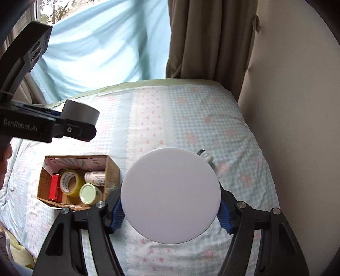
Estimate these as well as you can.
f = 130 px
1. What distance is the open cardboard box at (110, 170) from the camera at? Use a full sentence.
The distance from the camera to the open cardboard box at (110, 170) is 13.5 inches.
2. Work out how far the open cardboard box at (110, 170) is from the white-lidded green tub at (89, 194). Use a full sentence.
Measured point to point, the open cardboard box at (110, 170) and the white-lidded green tub at (89, 194) are 4.6 inches apart.
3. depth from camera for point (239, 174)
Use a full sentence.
The distance from the camera to point (239, 174) is 15.4 inches.
